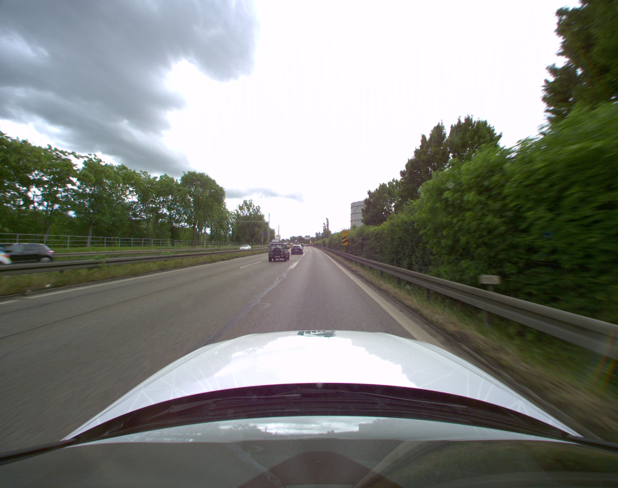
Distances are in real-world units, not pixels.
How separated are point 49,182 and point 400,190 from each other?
122ft

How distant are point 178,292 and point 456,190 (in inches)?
331

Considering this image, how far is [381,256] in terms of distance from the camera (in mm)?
11850

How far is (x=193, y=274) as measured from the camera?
12035 mm

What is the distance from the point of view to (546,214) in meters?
3.35

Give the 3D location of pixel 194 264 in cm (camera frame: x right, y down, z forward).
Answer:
(-866, 160, 1689)

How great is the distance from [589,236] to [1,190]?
118 feet

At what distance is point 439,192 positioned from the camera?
5755mm

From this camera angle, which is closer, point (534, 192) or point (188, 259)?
point (534, 192)

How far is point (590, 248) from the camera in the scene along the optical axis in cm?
281

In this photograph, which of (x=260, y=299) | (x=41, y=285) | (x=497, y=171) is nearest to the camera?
(x=497, y=171)

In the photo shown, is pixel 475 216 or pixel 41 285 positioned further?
pixel 41 285

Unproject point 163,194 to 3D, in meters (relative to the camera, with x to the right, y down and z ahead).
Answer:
(-27.02, -8.50, 41.59)

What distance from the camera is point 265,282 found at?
956 centimetres

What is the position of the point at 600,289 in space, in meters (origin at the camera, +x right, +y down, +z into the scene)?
(3.27, 0.53, 2.64)

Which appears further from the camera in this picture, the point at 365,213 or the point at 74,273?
the point at 365,213

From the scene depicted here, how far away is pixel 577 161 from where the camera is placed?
299cm

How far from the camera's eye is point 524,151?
369 cm

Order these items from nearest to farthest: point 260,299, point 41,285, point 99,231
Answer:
point 260,299 < point 41,285 < point 99,231

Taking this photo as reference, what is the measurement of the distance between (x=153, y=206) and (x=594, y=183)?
5181 centimetres

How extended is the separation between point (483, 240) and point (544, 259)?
848 millimetres

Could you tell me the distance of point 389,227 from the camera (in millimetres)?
10317

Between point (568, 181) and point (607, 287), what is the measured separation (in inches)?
53.5
